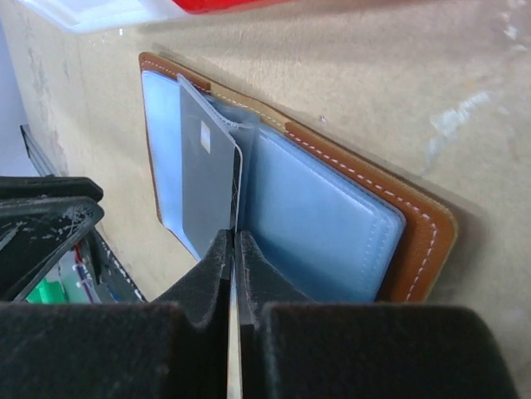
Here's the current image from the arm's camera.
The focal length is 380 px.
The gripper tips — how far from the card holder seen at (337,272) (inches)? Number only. 2.0
